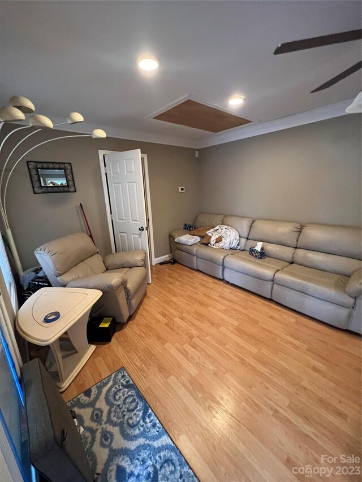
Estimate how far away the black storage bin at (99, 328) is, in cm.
199.4
